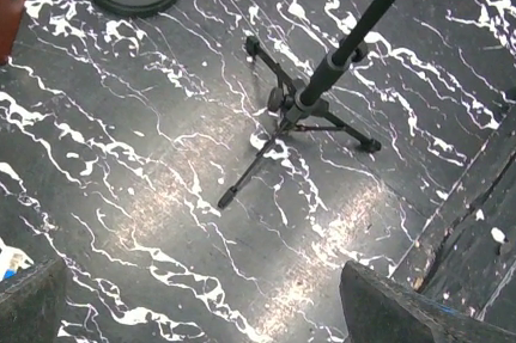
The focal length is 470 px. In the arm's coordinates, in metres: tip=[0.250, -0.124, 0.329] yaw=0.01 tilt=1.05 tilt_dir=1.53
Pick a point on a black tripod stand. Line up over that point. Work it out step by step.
Black tripod stand: at (298, 100)
Spot straight below the gripper: (172, 289)
Error right in the picture ≈ 0.099 m
Error up in the picture ≈ 0.155 m
Picture right, in the arm's axes = (cos(yaw), sin(yaw)) = (cos(0.01), sin(0.01)) = (1.000, 0.010)
Picture up, in the arm's axes = (-sin(yaw), cos(yaw)) = (-0.010, 1.000)
Move = error right × picture right + error up × picture up = 0.099 × (1.000, 0.010) + 0.155 × (-0.010, 1.000) = (0.097, 0.156) m
Target = tip + move = (0.250, -0.124) + (0.097, 0.156) = (0.347, 0.032) m
Distance to move = √(0.097² + 0.156²) = 0.184 m
Already lined up (within 0.02 m)? 0.184 ≥ 0.02, so no
